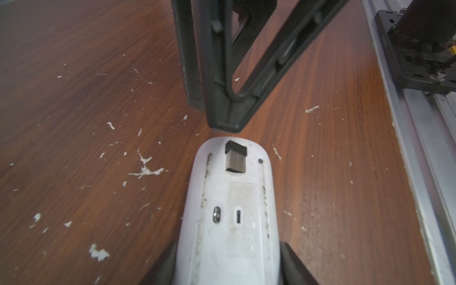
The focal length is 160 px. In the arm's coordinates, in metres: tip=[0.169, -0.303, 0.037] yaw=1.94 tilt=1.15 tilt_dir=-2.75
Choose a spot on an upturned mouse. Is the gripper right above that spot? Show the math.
Upturned mouse: pixel (230, 222)
Spot straight below the gripper: (228, 243)
Error right in the picture: about 0.002 m
Error up in the picture: about 0.007 m
Picture right, in the arm's axes = (cos(yaw), sin(yaw)) = (cos(1.94), sin(1.94)) = (-0.361, 0.933)
Picture up, in the arm's axes = (-sin(yaw), cos(yaw)) = (-0.933, -0.361)
Move = error right * picture right + error up * picture up = 0.002 * (-0.361, 0.933) + 0.007 * (-0.933, -0.361) = (-0.007, -0.001) m
New position = tip + move = (0.169, -0.303) + (-0.007, -0.001) = (0.162, -0.304) m
Distance to move = sqrt((-0.007)^2 + (-0.001)^2) = 0.007 m
Lined up (within 0.02 m)? 0.007 < 0.02, so yes
